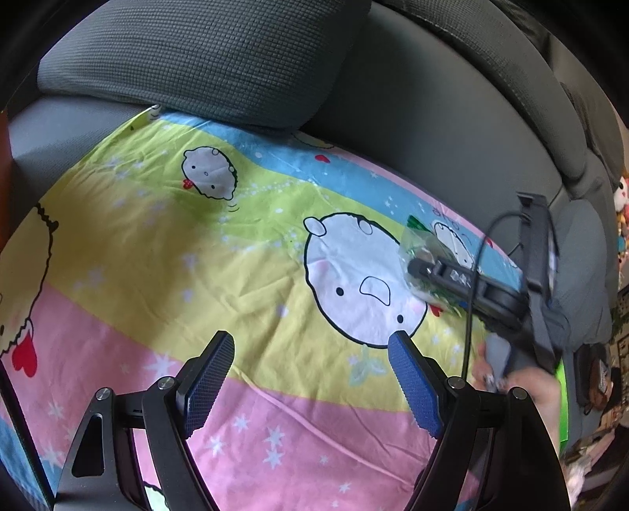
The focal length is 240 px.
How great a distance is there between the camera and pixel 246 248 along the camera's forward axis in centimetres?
21.3

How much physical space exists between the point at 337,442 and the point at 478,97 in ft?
2.10

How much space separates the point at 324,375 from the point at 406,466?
121 millimetres

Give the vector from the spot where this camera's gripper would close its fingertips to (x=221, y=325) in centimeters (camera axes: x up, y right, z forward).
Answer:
(-0.7, -6.7, 3.6)

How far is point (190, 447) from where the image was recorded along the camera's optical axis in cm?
11.1

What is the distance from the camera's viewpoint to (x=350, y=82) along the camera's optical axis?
0.37 metres

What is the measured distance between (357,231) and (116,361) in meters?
0.27

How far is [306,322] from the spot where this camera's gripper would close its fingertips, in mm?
64

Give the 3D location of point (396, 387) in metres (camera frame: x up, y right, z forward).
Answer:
(-0.107, 0.076, 0.191)

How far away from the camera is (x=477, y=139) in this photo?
39.9cm

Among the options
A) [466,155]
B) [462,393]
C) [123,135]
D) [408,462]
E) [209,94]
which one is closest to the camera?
[462,393]

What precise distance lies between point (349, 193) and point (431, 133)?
295 mm

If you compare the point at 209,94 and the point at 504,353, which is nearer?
the point at 504,353

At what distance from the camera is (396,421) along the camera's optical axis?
0.565 feet

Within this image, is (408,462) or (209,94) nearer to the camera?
(408,462)

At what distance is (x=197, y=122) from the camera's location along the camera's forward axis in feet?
0.85

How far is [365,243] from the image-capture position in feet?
0.89

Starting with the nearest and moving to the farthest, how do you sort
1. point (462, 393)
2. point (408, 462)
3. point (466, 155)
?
point (462, 393) → point (408, 462) → point (466, 155)

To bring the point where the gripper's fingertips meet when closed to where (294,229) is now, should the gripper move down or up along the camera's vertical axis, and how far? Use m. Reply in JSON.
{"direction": "up", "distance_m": 0.075}

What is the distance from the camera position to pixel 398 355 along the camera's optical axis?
10.3 centimetres

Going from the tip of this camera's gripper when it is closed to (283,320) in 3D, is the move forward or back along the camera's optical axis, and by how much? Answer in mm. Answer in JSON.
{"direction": "forward", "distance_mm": 56}

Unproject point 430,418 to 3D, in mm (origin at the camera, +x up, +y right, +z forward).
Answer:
(-50, 40, 63)

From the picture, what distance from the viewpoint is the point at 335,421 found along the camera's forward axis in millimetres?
157

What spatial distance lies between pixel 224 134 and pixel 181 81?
0.10 metres

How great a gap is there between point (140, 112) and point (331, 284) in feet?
1.11

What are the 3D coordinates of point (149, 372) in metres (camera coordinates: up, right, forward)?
(-0.072, -0.113, 0.129)

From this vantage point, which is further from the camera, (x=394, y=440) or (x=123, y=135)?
(x=123, y=135)
